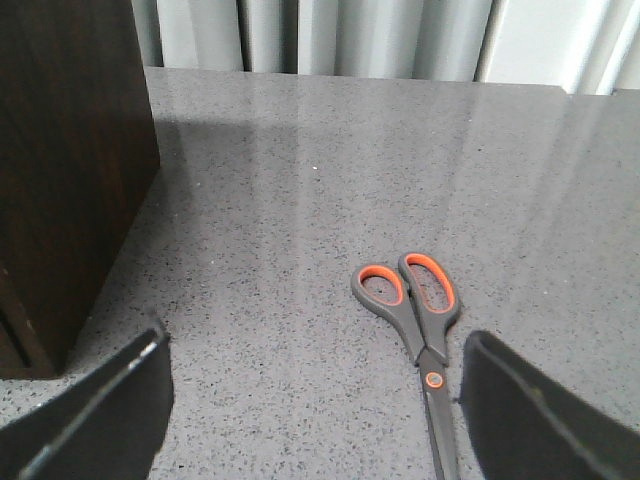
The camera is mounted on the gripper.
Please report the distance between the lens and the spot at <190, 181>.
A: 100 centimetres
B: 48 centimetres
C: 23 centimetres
B
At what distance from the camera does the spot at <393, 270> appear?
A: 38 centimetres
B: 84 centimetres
A
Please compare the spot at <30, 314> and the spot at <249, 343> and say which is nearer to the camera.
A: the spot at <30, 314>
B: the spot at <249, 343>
A
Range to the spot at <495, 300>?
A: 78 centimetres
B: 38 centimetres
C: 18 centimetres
B
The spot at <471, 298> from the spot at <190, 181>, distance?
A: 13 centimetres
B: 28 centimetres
B
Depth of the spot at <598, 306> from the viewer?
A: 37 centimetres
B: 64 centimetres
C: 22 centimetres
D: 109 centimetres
A
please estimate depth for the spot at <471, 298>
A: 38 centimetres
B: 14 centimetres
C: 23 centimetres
A
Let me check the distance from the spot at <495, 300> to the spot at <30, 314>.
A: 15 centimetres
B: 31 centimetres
B
